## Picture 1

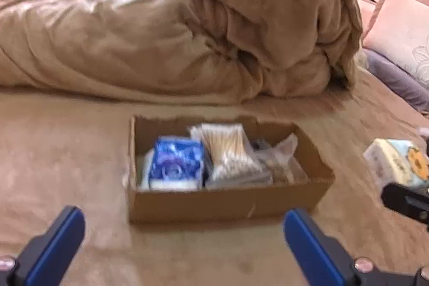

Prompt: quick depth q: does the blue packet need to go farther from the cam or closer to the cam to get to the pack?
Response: closer

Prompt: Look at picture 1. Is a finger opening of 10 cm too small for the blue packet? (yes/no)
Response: no

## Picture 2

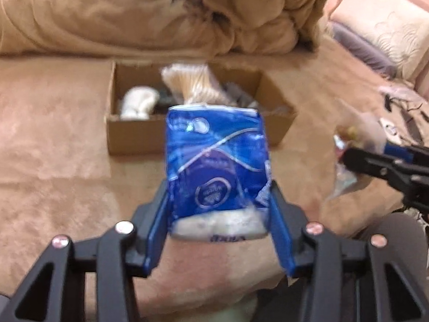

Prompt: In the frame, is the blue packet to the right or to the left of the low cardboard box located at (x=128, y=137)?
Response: right

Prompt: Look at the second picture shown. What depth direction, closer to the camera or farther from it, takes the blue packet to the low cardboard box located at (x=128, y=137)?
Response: farther

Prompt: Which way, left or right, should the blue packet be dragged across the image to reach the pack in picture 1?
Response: right

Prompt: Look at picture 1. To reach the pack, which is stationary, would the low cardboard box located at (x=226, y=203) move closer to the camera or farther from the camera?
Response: closer

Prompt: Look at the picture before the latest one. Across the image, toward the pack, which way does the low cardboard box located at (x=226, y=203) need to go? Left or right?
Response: right

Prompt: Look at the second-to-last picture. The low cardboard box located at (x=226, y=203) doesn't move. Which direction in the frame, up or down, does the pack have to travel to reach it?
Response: down

